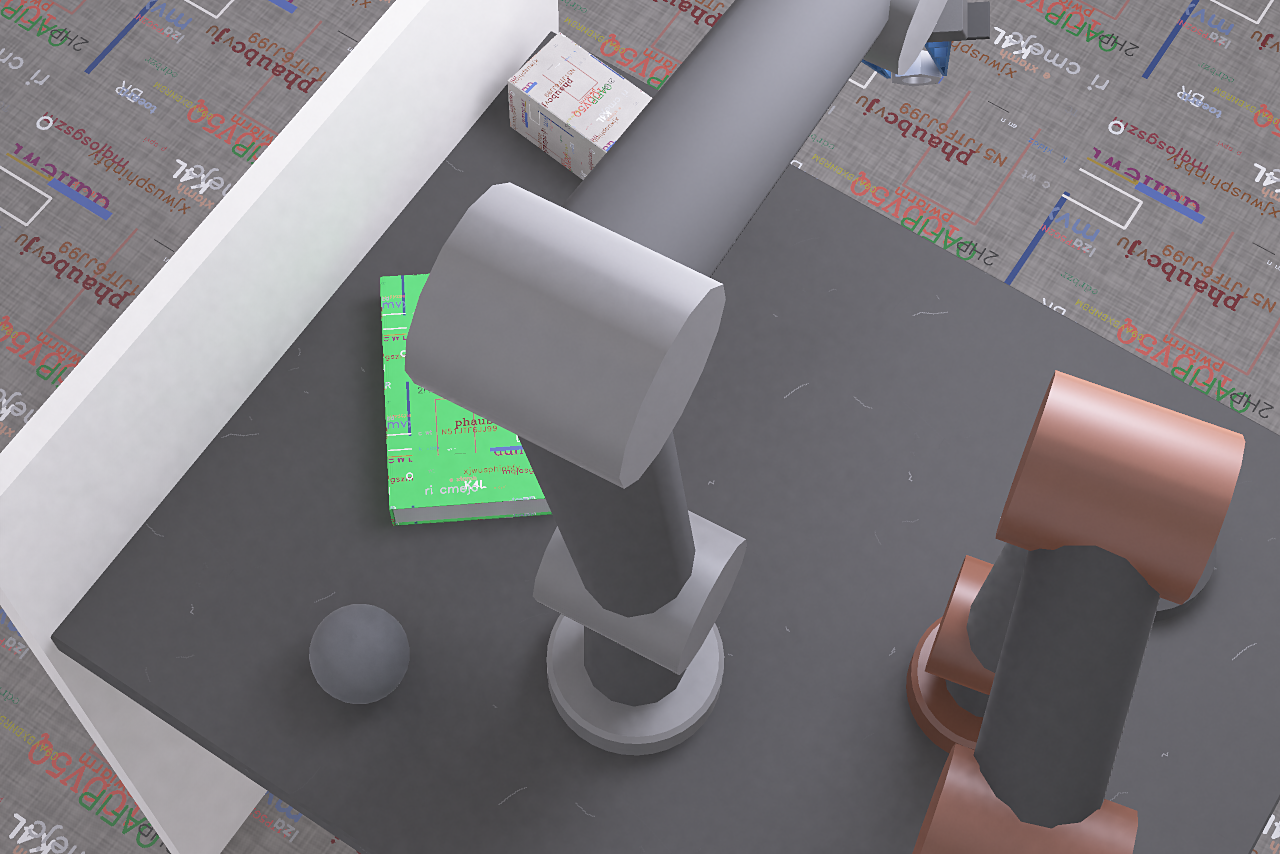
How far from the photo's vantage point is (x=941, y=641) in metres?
1.44

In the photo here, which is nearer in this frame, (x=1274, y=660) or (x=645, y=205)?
(x=645, y=205)

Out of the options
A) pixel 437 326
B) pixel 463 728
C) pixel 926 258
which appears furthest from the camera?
pixel 926 258

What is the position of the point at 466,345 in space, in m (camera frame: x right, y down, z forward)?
(-0.073, -0.034, 0.898)

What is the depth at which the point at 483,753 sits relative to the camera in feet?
5.06

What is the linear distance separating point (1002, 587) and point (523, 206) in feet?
1.47

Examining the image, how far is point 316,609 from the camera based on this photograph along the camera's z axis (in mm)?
1587

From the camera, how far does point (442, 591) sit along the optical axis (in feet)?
5.23

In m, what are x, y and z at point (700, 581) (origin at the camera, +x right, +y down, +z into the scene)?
(0.038, 0.096, 1.338)

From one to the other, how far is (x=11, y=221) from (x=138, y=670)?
44.44 inches

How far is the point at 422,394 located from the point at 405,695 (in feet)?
0.76

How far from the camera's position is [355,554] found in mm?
1607

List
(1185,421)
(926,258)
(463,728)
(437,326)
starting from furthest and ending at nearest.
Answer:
1. (926,258)
2. (463,728)
3. (1185,421)
4. (437,326)

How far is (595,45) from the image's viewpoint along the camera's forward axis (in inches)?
105.04

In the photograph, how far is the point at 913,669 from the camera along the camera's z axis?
1.54 metres

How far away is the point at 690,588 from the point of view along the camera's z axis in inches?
52.62

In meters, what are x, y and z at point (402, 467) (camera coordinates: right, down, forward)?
(-0.178, 0.030, 1.604)

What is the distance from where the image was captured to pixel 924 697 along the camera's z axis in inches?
60.27

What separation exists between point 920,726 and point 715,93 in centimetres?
66.0

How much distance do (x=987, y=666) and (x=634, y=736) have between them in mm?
258

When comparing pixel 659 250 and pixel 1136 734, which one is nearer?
pixel 659 250

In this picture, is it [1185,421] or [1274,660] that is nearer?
[1185,421]

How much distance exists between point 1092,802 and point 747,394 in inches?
27.75
